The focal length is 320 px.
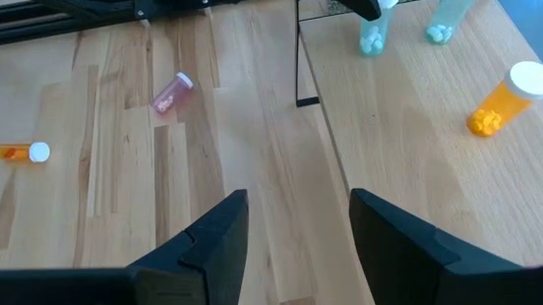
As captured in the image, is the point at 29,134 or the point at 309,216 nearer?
the point at 309,216

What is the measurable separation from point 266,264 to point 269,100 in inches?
8.60

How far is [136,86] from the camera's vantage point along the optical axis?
1.567 feet

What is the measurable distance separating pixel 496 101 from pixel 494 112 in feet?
0.04

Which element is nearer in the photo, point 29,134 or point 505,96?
point 505,96

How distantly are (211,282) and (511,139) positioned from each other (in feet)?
0.90

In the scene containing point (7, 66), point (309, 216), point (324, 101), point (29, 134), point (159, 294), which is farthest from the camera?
point (7, 66)

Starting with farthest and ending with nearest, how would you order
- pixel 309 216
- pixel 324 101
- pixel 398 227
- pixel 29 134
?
pixel 29 134, pixel 309 216, pixel 324 101, pixel 398 227

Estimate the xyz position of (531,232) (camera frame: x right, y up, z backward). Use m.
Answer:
(0.179, -0.055, -0.216)

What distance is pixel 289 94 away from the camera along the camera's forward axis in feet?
1.49

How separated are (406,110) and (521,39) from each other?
13.7 cm

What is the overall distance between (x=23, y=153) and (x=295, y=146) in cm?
36.5

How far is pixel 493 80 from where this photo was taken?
26.9cm

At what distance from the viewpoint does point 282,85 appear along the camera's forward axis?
1.513 feet

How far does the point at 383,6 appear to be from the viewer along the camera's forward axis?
23.3 cm

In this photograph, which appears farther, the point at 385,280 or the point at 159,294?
the point at 385,280

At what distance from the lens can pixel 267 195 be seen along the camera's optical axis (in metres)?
0.39

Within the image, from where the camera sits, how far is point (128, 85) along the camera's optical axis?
47.9 cm

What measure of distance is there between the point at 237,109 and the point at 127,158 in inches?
6.39

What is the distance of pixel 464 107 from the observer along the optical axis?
0.851ft

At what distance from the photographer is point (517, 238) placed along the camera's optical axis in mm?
215

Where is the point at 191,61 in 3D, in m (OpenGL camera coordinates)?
(-0.124, 0.141, -0.491)

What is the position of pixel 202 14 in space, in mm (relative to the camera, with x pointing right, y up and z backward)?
(-117, 233, -532)
